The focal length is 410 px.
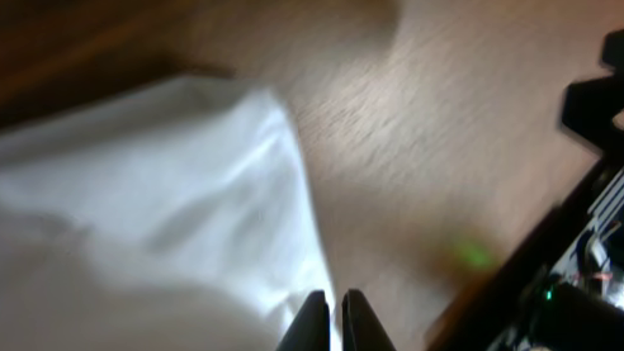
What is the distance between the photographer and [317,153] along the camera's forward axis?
205 millimetres

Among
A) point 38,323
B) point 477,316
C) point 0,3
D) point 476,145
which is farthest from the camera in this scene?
point 477,316

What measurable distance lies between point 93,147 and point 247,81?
0.063m

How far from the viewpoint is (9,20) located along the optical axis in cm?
12.6

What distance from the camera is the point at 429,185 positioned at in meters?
0.263

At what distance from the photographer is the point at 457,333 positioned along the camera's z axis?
34.7cm

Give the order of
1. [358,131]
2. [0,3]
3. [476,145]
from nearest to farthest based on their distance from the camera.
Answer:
[0,3] → [358,131] → [476,145]

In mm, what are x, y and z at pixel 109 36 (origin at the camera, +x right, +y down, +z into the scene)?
(-68, -47, 141)

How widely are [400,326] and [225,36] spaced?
235mm

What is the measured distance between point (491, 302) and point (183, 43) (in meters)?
0.330

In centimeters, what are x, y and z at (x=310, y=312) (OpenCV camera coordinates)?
(0.0, 2.7, 8.2)

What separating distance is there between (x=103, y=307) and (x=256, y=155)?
0.086m

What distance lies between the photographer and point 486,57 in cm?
25.4

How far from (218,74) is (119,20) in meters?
0.039

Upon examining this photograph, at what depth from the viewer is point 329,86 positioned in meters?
0.196

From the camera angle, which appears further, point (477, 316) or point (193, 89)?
point (477, 316)

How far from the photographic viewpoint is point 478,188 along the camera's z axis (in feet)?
0.974

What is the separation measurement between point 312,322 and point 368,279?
0.623 feet

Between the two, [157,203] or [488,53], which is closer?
[157,203]

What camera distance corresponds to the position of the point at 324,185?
21.4 cm

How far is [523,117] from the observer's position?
0.300 meters

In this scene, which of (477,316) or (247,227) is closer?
(247,227)

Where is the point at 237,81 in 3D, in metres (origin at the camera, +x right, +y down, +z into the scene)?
(-0.030, -0.039, 0.170)
